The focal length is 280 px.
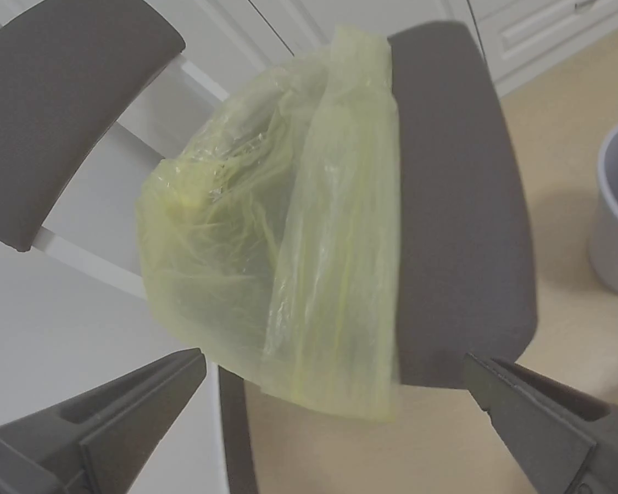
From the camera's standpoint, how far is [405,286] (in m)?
0.148

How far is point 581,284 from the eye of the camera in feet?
1.258

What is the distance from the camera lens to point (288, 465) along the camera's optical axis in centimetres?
59.4

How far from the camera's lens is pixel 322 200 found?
0.584 ft

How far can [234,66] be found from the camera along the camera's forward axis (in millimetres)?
508

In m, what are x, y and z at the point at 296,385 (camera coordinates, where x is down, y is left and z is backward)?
(0.073, 0.007, -0.143)

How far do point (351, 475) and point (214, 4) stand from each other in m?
0.960

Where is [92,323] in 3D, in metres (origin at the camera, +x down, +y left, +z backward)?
(0.173, 0.469, -0.534)

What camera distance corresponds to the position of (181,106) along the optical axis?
1.823 ft

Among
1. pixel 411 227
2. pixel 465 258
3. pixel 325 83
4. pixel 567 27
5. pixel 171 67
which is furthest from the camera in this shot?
pixel 567 27

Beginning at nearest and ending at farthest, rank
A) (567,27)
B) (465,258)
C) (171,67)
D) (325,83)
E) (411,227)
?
(465,258)
(411,227)
(325,83)
(171,67)
(567,27)

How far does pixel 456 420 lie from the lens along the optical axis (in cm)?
43.8

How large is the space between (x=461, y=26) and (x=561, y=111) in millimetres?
554

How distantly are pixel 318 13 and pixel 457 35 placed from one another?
13.50 inches

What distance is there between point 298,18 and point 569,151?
0.667 metres

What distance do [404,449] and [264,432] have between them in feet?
1.205

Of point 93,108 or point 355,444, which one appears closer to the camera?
point 93,108

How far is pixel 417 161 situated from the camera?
0.185m

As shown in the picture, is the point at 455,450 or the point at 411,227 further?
the point at 455,450

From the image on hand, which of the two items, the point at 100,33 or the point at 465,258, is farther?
the point at 100,33

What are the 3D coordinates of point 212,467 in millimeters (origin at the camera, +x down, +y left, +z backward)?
(524, 233, -574)

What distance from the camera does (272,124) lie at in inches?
11.40

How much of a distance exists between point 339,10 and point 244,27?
19.0 cm
